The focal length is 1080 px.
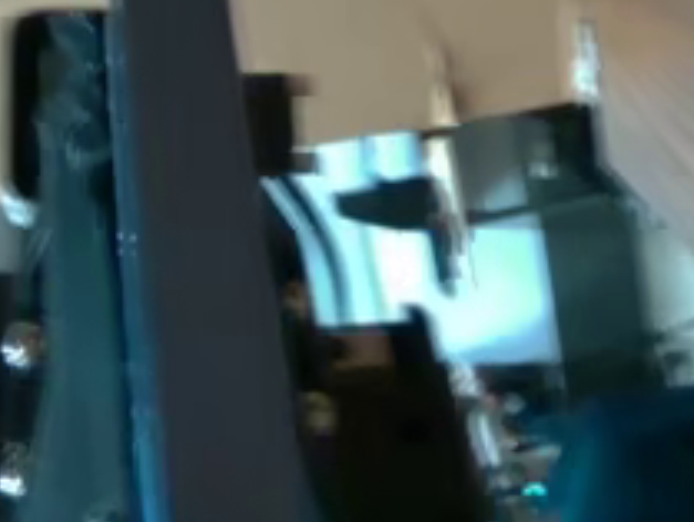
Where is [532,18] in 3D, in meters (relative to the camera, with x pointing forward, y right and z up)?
(0.772, 0.136, 0.177)

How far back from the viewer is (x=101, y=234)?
0.469 feet

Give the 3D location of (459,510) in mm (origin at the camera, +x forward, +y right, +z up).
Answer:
(169, 18, -38)

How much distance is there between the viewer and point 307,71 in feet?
2.523

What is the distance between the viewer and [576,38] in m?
0.780

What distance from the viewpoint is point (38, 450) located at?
0.467 ft

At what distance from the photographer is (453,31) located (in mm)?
770

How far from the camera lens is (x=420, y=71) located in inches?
30.68

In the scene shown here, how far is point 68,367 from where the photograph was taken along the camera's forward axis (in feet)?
0.454

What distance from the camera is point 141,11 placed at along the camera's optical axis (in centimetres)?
9.8

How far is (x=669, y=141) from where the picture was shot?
24.44 inches
